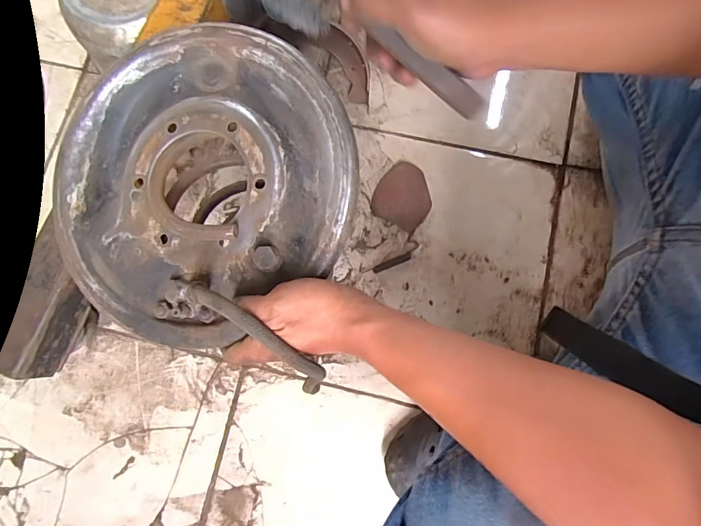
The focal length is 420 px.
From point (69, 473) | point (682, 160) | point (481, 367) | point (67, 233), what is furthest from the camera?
point (69, 473)

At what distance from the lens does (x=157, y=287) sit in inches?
14.23

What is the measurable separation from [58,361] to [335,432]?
1.186 feet

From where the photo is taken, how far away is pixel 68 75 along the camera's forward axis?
70.1cm

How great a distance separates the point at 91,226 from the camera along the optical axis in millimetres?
380

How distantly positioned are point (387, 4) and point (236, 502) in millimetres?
613

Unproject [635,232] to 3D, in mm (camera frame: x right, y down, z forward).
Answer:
(233, -25, 347)

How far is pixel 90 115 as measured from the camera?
37.7cm

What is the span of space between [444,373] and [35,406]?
632 millimetres

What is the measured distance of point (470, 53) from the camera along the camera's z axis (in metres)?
0.268

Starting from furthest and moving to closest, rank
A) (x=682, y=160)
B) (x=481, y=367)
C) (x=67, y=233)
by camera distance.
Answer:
1. (x=67, y=233)
2. (x=682, y=160)
3. (x=481, y=367)

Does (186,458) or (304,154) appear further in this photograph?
(186,458)

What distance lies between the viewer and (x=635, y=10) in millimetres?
251

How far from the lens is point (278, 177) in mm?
354

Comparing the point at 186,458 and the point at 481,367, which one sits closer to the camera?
the point at 481,367

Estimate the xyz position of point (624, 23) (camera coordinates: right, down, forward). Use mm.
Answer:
(166, -145, 257)

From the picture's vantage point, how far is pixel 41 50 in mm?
703

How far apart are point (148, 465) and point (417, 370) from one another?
19.98 inches

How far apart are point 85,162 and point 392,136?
1.454ft

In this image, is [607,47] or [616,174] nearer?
[607,47]

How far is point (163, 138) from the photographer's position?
37.0 centimetres

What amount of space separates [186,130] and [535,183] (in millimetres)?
523

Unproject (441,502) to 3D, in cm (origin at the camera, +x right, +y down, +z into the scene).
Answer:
(5.4, 14.1, 24.9)
